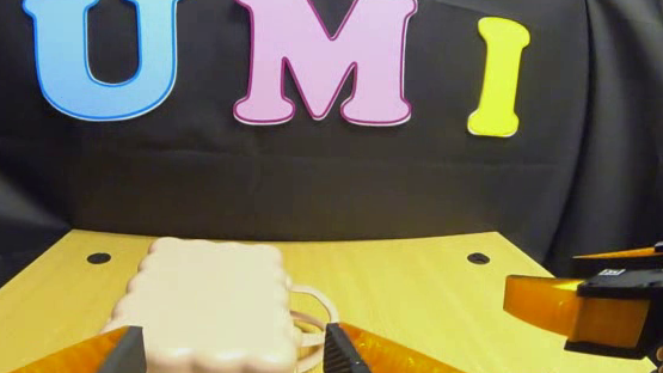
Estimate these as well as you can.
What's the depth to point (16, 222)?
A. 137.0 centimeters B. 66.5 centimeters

B

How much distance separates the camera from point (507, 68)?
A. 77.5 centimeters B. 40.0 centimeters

A

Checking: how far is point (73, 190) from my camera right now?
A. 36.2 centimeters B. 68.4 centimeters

B

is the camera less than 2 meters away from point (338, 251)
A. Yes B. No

A

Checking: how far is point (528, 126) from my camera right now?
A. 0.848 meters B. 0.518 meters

A

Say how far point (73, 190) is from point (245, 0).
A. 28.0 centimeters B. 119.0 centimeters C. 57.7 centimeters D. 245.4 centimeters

C

